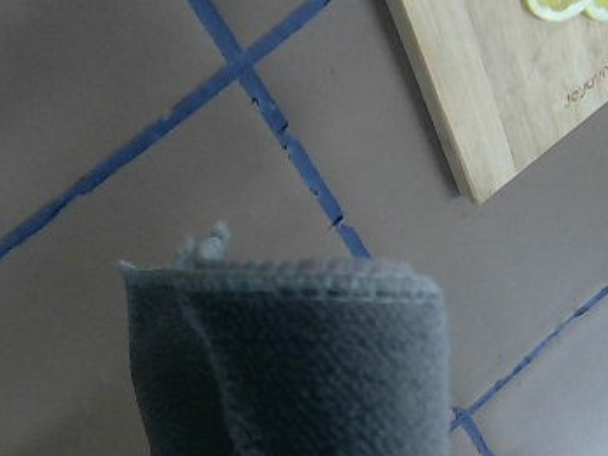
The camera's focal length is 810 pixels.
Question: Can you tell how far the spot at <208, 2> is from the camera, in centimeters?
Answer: Roughly 38.3 cm from the viewpoint.

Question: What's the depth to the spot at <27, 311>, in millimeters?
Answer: The camera is 412 mm from the spot at <27, 311>.

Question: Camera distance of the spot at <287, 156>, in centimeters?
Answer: Its depth is about 44.8 cm.

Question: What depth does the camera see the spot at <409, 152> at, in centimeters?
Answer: It's about 49.4 cm away.

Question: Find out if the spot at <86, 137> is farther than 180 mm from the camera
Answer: yes

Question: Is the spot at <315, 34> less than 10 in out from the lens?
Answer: no

